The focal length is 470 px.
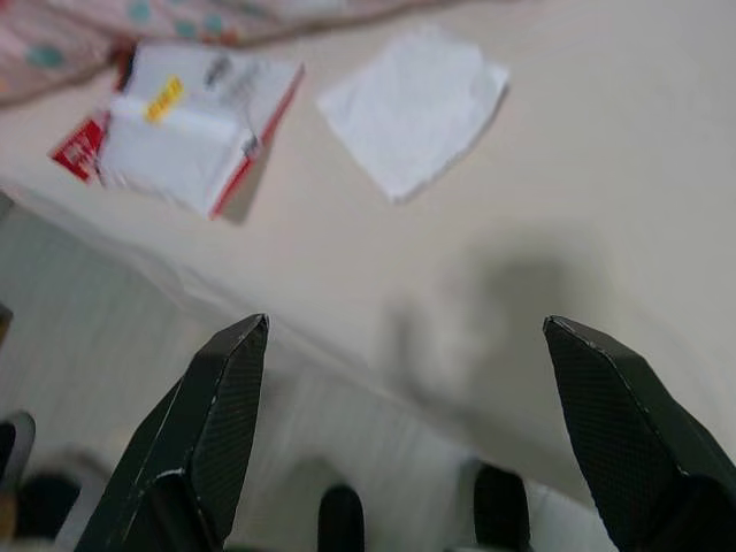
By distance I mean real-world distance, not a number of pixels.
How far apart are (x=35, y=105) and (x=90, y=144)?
127mm

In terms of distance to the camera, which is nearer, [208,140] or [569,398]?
[569,398]

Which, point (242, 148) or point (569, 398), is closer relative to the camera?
point (569, 398)

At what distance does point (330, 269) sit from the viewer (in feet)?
1.00

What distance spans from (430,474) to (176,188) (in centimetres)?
52.5

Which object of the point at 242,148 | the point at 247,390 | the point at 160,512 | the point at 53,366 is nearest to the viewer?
the point at 160,512

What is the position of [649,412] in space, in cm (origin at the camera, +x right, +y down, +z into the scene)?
(4.5, 2.3, 7.4)

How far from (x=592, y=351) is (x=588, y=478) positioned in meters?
0.03

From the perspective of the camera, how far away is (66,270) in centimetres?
95.8

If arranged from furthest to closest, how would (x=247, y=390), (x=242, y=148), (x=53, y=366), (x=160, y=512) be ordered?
(x=53, y=366) → (x=242, y=148) → (x=247, y=390) → (x=160, y=512)

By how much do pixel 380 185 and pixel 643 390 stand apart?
243 millimetres

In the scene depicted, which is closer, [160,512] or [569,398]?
[160,512]

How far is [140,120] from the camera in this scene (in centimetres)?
34.6

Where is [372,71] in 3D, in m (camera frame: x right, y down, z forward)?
(0.003, -0.139, 0.328)

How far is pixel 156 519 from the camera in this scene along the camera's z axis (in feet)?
0.21

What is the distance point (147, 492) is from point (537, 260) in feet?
0.81

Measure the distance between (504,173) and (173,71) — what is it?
0.26 meters

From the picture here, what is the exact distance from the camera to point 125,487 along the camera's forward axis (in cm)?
6.3

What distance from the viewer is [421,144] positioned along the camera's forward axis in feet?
1.00

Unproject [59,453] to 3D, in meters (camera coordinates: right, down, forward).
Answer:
(-0.569, 0.342, 0.856)

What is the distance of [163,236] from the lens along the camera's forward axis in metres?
0.35

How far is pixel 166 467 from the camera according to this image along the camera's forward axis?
2.54 inches

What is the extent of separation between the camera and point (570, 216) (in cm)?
27.2
